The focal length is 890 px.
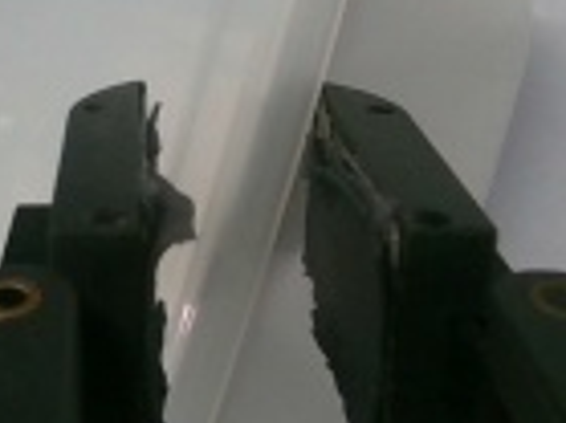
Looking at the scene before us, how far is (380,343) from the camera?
7.7 cm

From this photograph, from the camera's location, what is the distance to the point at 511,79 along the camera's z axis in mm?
165

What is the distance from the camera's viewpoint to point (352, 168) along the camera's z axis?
0.085m

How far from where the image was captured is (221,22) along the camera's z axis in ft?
0.331

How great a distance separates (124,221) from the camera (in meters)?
0.072

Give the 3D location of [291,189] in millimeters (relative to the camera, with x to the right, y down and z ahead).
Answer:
(1, -3, 99)

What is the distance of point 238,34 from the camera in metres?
0.098

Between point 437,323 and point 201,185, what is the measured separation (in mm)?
34

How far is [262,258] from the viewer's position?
0.320ft

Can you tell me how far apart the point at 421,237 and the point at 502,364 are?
0.036ft

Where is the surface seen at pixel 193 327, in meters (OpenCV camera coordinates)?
(-0.010, 0.012, 0.097)

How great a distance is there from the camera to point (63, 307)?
65 millimetres

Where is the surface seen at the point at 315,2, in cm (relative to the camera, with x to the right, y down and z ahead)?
(0.3, -2.3, 9.5)

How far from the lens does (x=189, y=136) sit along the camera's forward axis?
0.334ft
